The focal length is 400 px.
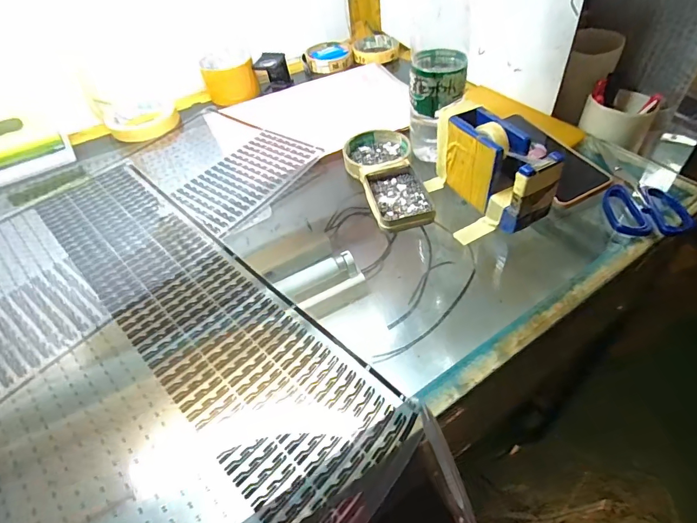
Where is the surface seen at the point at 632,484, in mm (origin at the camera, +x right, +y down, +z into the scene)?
(710, 557, 933)

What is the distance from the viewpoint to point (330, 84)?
67.1 centimetres

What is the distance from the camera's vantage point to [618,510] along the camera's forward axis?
85.2 cm

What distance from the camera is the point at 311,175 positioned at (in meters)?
0.524

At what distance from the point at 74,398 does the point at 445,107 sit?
42.5 centimetres

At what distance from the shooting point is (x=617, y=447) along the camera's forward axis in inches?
37.09

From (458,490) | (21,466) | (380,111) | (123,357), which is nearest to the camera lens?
(458,490)

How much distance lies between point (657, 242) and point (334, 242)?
450 millimetres

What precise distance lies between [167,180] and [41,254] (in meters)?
0.152

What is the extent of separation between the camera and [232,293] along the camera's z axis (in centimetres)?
38.4

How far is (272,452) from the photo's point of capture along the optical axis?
0.920 ft

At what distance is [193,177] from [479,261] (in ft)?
1.338

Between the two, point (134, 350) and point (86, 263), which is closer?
point (134, 350)

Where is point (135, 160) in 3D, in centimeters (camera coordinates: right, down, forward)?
(-28.3, -13.6, 56.4)

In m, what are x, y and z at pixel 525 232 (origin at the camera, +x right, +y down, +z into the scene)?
(0.279, -0.046, 0.603)

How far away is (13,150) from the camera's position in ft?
1.842

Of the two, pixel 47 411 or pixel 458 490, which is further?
pixel 47 411

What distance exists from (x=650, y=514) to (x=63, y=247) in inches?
50.72

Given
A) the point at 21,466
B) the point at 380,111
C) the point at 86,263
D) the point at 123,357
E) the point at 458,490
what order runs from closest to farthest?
the point at 458,490, the point at 21,466, the point at 123,357, the point at 86,263, the point at 380,111

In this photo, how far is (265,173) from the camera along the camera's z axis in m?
0.501

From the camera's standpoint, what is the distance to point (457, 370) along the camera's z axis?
1.019ft

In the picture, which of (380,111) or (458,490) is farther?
(380,111)

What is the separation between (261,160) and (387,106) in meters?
0.220
